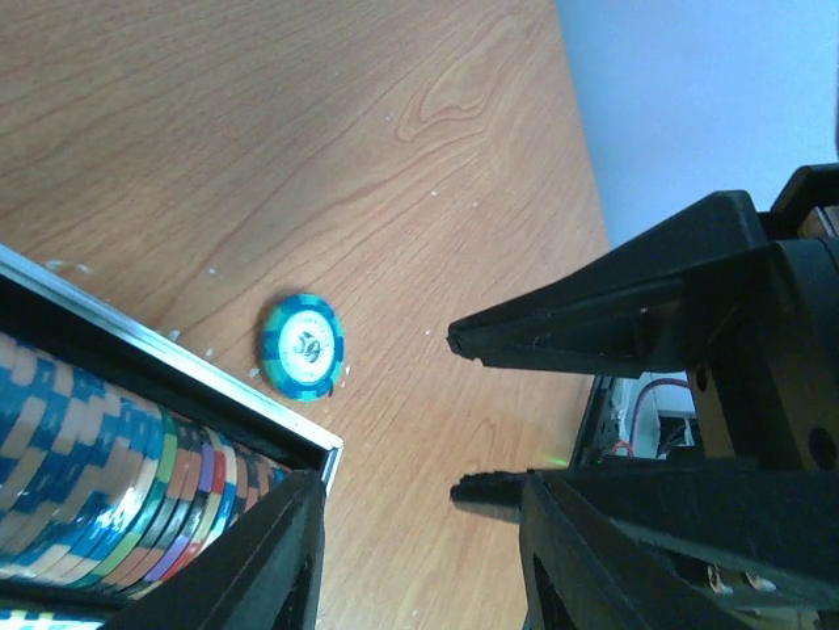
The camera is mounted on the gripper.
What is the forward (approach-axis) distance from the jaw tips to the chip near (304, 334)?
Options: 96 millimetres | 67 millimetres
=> 96 millimetres
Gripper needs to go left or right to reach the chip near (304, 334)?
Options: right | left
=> left
